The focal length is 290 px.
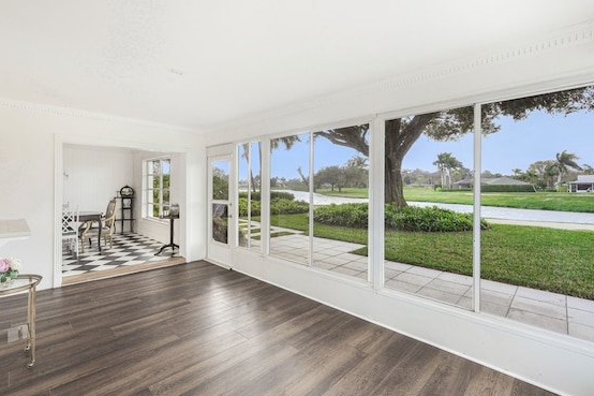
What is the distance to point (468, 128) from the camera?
2648 millimetres

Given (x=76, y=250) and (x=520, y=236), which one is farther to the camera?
(x=76, y=250)

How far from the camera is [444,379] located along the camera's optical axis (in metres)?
2.23

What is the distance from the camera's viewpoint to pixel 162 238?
6.99 metres

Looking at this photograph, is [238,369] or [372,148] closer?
[238,369]

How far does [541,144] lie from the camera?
2.32 meters

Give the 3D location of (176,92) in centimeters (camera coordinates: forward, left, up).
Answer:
(333, 138, 121)

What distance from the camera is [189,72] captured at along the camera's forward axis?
2748 millimetres

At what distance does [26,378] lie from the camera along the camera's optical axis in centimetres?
214

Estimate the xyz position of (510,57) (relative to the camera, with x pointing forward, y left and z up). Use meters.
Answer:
(2.27, -1.65, 1.09)

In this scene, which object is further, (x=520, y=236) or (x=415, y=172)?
(x=415, y=172)

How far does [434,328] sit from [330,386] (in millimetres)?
1166

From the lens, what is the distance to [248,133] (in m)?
4.65

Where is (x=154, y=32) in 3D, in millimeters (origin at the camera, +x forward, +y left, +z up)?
(2024, 995, 1158)

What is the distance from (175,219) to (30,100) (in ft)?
10.9

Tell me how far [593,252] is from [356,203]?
1.98m

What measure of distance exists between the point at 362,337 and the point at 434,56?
257 centimetres

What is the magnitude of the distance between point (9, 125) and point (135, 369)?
141 inches

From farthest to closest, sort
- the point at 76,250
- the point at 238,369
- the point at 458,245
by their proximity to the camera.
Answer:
1. the point at 76,250
2. the point at 458,245
3. the point at 238,369

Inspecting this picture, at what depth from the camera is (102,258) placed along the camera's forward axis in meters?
5.51

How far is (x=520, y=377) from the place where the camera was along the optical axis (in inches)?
88.7

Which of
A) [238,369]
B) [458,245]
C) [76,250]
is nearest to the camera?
[238,369]

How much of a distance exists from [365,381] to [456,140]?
86.3 inches
